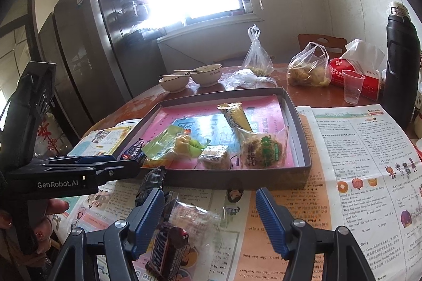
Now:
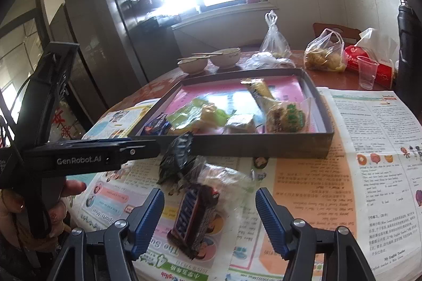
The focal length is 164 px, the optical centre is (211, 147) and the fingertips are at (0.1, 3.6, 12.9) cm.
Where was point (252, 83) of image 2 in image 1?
[229, 108]
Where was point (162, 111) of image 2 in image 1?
[139, 136]
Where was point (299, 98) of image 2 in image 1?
[279, 122]
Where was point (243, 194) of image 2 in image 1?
[214, 233]
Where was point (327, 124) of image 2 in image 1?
[305, 153]
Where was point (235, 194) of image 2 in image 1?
[206, 232]
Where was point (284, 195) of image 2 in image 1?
[257, 230]
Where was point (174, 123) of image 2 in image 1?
[149, 153]
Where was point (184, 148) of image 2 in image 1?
[157, 183]
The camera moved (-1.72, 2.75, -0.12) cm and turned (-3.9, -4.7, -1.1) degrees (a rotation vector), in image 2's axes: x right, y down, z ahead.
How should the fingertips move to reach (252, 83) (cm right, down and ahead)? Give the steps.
In image 1: (229, 108)
Lens distortion: too large to triangulate
Depth by eye ≈ 24.3 cm
Right of the camera ≈ 6.6 cm
Down from the camera ≈ -10.4 cm
From the fingertips = (right, down, depth) − fingertips = (6.6, -10.4, 24.3) − (0.1, 3.6, 12.9) = (6.5, -14.0, 11.4) cm
Between the fingers? no
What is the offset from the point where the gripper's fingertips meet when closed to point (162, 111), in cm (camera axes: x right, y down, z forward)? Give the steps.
In image 1: (139, 136)
Lens distortion: too large to triangulate
Depth by eye ≈ 34.0 cm
Right of the camera ≈ -10.7 cm
Down from the camera ≈ -7.9 cm
From the fingertips = (right, down, depth) − fingertips = (-10.7, -7.9, 34.0) − (0.1, 3.6, 12.9) = (-10.8, -11.5, 21.1) cm
Between the fingers? no
